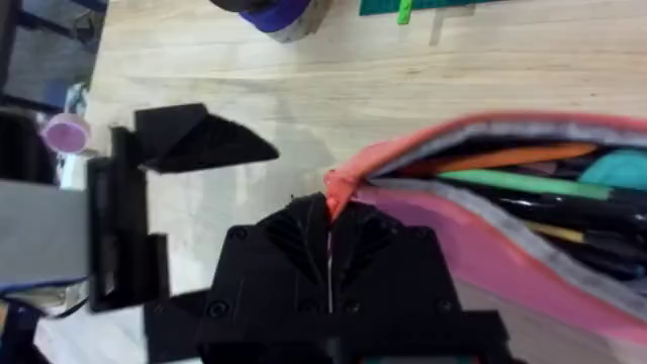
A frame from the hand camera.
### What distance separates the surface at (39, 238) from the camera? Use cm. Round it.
about 21 cm

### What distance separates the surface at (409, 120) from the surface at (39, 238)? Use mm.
about 267 mm

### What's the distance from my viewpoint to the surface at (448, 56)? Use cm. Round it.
about 30 cm

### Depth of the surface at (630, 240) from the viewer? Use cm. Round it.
about 20 cm

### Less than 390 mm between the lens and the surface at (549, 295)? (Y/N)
Y

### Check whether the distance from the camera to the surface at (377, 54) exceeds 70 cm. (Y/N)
N

